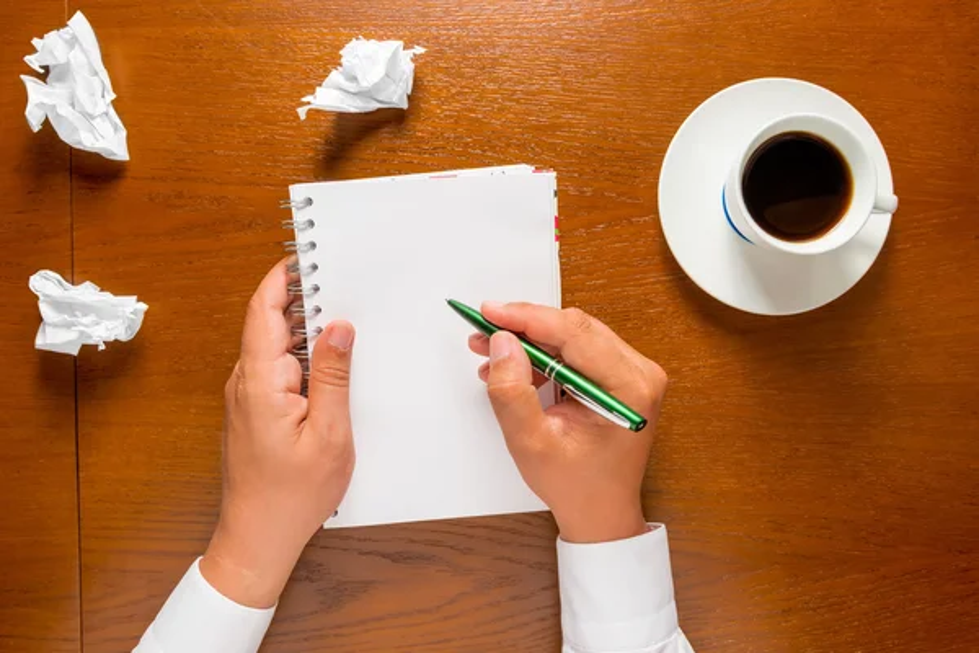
In the real world, how wide is the pen clip, in cm?
Answer: 0.4
gripper aperture needed for the white coffee cup, in cm?
Answer: 8.1
How long is the pen clip from one end to the other, in cm?
Answer: 4.3
